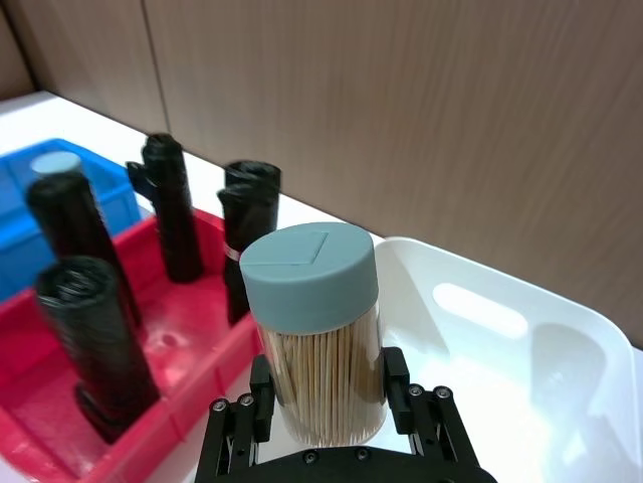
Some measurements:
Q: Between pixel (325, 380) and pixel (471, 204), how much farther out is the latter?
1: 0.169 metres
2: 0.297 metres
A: 2
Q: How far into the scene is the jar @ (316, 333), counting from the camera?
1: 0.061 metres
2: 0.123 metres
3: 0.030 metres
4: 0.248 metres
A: 2
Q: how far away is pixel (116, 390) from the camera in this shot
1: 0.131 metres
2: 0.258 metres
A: 2
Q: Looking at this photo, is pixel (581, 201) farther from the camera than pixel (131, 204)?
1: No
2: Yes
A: 1
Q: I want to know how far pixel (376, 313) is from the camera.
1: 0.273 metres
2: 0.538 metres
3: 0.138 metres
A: 3
